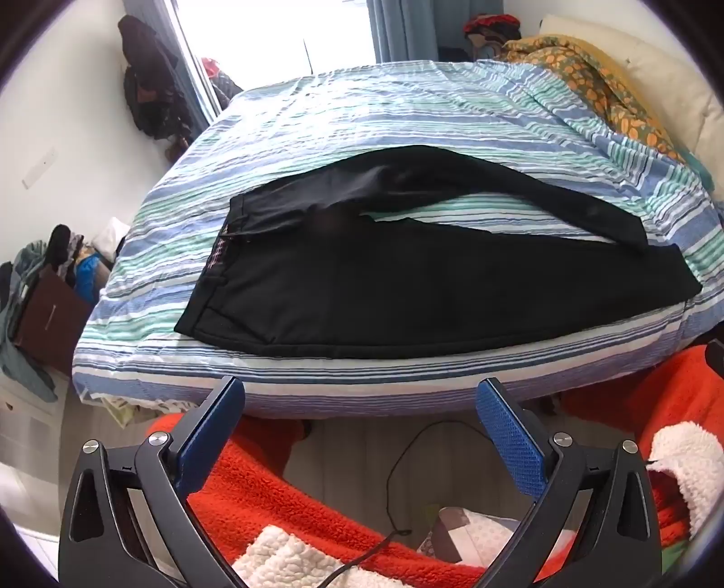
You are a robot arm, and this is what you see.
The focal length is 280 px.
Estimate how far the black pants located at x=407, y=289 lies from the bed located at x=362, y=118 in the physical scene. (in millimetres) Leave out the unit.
673
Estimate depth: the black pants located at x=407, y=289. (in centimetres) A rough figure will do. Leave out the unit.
35
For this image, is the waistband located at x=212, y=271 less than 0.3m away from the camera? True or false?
false
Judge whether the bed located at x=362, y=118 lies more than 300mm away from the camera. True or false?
true
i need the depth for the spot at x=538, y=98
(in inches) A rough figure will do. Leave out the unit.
26
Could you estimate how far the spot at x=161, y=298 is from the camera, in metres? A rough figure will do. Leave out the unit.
0.43
